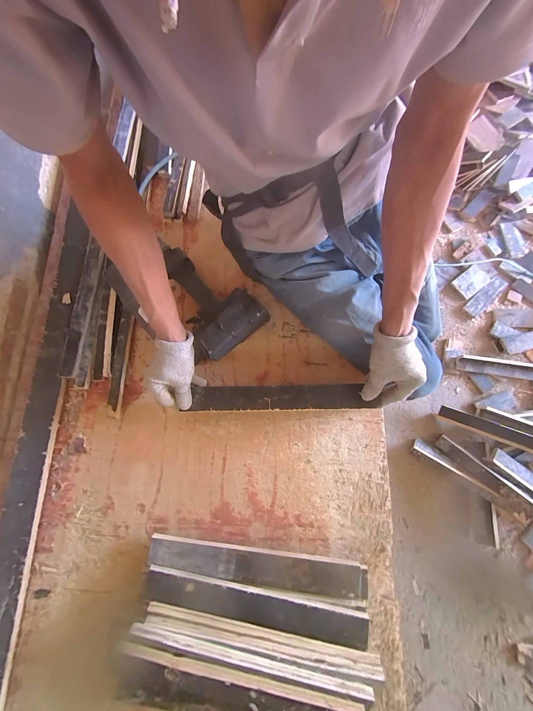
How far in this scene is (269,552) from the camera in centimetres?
44.1

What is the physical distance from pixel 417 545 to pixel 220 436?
103.4 centimetres

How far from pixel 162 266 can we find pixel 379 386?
16.21 inches

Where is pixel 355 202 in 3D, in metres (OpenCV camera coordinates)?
(0.142, -0.244, 0.401)

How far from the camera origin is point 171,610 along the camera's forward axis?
0.41 metres

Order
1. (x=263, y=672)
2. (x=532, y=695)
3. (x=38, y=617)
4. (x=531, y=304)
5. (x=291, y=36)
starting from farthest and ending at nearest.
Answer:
(x=531, y=304) > (x=532, y=695) > (x=38, y=617) > (x=263, y=672) > (x=291, y=36)

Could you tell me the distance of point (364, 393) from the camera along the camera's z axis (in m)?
0.46

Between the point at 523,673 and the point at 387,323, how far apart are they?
1.41m

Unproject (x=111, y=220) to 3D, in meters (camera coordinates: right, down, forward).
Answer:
(-0.205, -0.178, 0.330)

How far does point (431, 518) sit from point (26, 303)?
5.039 ft

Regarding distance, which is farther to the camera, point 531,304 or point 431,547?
point 531,304

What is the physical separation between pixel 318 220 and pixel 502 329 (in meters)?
1.29

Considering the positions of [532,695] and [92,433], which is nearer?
[92,433]

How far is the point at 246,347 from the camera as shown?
0.56m

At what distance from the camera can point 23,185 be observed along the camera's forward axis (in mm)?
623

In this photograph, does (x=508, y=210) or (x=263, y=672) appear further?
(x=508, y=210)

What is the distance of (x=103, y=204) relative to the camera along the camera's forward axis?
1.043ft

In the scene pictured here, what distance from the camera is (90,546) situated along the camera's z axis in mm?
472

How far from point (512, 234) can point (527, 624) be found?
5.478ft

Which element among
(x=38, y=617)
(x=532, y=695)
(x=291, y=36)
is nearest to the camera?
(x=291, y=36)

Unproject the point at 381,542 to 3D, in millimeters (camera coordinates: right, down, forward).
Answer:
(214, 348, 466)

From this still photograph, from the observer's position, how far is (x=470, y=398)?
3.705ft

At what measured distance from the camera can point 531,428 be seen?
1.02m
